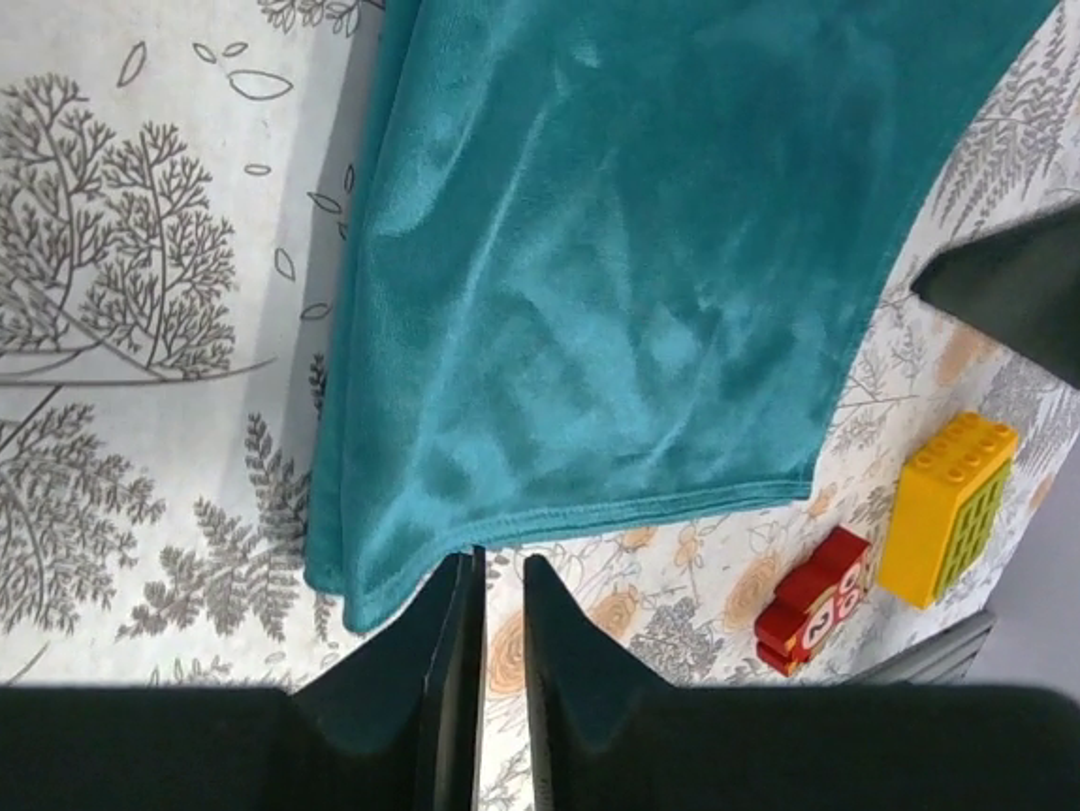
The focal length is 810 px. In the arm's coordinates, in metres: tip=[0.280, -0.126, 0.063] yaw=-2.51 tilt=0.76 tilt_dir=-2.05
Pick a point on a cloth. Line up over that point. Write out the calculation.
Cloth: at (653, 164)
Spot straight below the gripper: (381, 471)
Offset right in the image ≈ 0.093 m
Offset up in the image ≈ 0.049 m
Image right, in the arm's axes = (cos(yaw), sin(yaw)) = (cos(-2.51), sin(-2.51)) = (-0.807, -0.590)
Image up, in the arm's axes = (-sin(yaw), cos(yaw)) = (0.590, -0.807)
Move = offset right × image right + offset up × image up = 0.093 × (-0.807, -0.590) + 0.049 × (0.590, -0.807) = (-0.046, -0.094) m
Target = tip + move = (0.280, -0.126) + (-0.046, -0.094) = (0.234, -0.220) m
Distance to move = √((-0.046)² + (-0.094)²) = 0.105 m
Lined up to begin with (within 0.02 m)? 0.105 ≥ 0.02, so no
